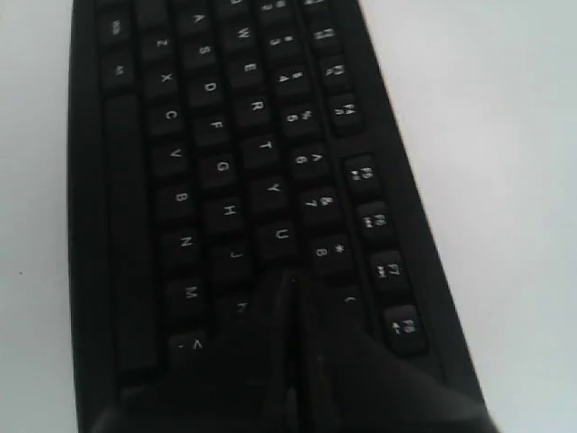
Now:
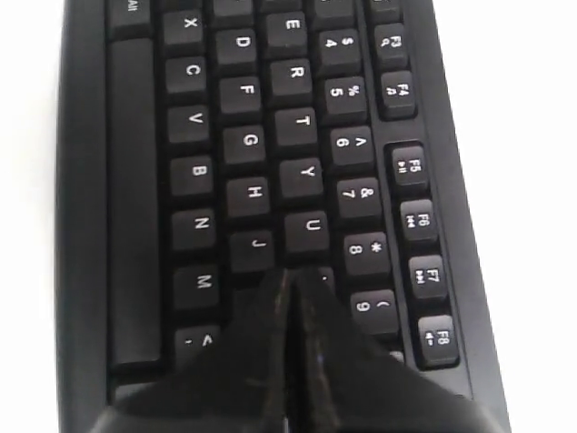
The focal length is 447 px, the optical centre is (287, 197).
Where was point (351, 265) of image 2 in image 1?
[318, 266]
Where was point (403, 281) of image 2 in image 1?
[368, 276]
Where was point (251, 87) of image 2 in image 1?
[219, 123]
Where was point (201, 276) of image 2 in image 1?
[188, 287]
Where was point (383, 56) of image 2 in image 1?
[328, 84]
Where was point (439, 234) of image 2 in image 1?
[395, 231]
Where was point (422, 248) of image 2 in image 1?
[380, 245]
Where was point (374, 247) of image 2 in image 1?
[338, 249]
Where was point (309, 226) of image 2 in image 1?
[278, 235]
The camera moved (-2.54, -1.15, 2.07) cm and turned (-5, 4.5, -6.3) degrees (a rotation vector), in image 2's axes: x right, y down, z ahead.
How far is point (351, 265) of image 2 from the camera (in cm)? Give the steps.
In image 1: (318, 266)
Lens distortion: small
Corrected for the turn = (318, 266) rotated by (5, -4.5, 6.3) degrees = (277, 227)
Disparity in x = 277 − 351 = -74 px
Pixels from centre = 277 − 287 = -10 px
Depth = (focal length × move right − pixels from centre × move ahead) ÷ disparity = (447 × (-2.54) − (-10) × 2.07) ÷ (-74) = (-1135.38 − (-20.7)) ÷ (-74) = -1114.68 ÷ (-74) = 15.1 cm
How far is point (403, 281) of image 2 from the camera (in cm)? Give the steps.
In image 1: (368, 276)
Lens distortion: small
Corrected for the turn = (368, 276) rotated by (5, -4.5, 6.3) degrees = (325, 242)
Disparity in x = 325 − 403 = -78 px
Pixels from centre = 325 − 287 = 38 px
Depth = (focal length × move right − pixels from centre × move ahead) ÷ disparity = (447 × (-2.54) − 38 × 2.07) ÷ (-78) = (-1135.38 − 78.66) ÷ (-78) = -1214.04 ÷ (-78) = 15.6 cm
